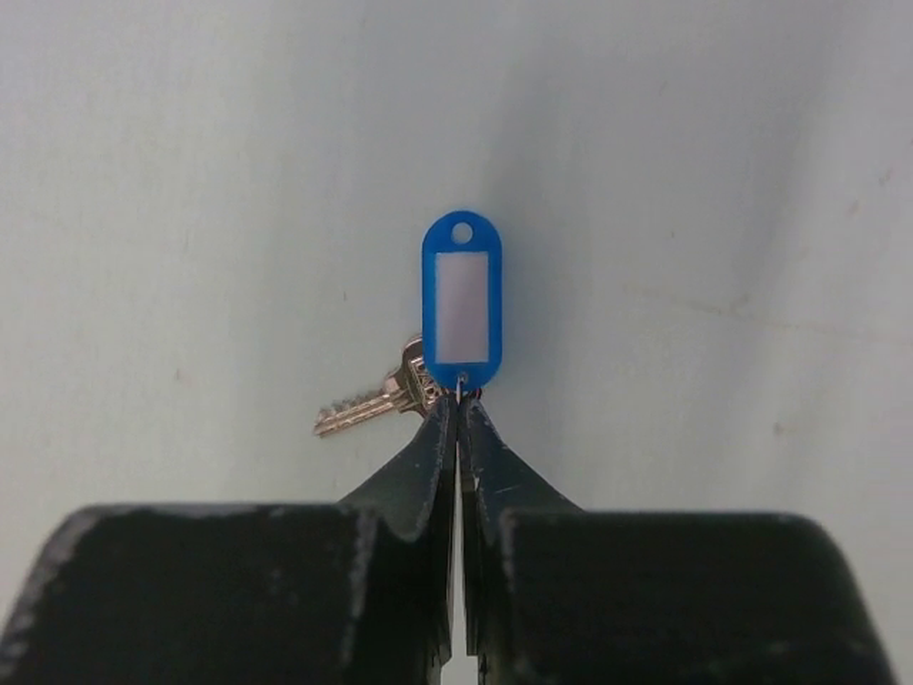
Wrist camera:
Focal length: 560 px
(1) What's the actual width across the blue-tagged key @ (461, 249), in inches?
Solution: approximately 0.8 inches
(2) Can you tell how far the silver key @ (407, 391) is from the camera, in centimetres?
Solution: approximately 16.3 centimetres
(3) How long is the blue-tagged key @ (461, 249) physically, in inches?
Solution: approximately 1.9 inches
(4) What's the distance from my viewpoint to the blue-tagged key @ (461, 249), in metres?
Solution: approximately 0.146 metres
